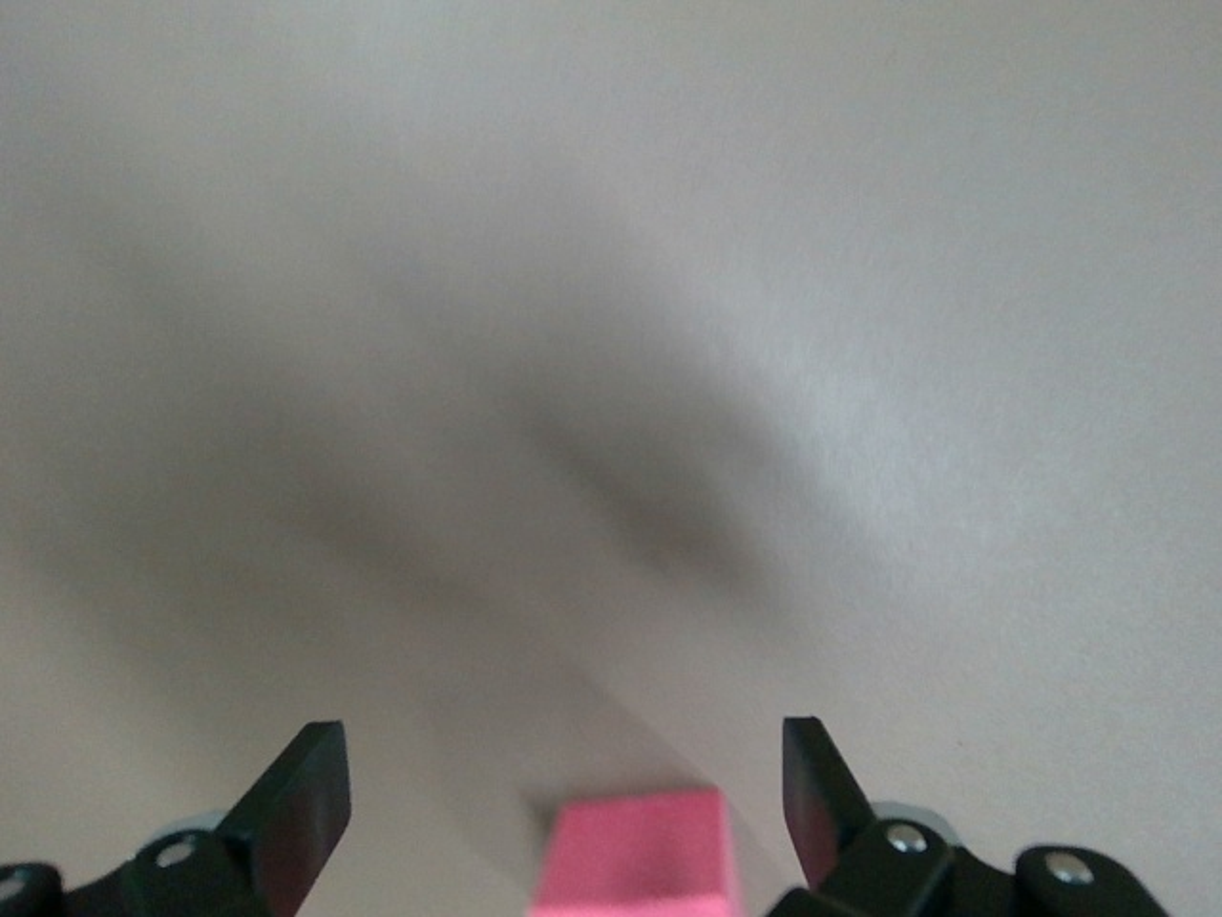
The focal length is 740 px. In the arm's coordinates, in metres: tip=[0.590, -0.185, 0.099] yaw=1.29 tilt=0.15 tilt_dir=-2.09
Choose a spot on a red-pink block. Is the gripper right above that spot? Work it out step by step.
Red-pink block: at (625, 854)
Going straight down, the gripper lands at: (626, 603)
Error right in the picture ≈ 0.002 m
Error up in the picture ≈ -0.075 m
Picture right, in the arm's axes = (cos(yaw), sin(yaw)) = (cos(1.29), sin(1.29)) = (0.277, 0.961)
Picture up, in the arm's axes = (-sin(yaw), cos(yaw)) = (-0.961, 0.277)
Move = error right * picture right + error up * picture up = 0.002 * (0.277, 0.961) + (-0.075) * (-0.961, 0.277) = (0.073, -0.019) m
New position = tip + move = (0.590, -0.185) + (0.073, -0.019) = (0.663, -0.204) m
Length of the move = sqrt(0.073^2 + (-0.019)^2) = 0.075 m
Lined up (within 0.02 m)? 0.075 >= 0.02, so no
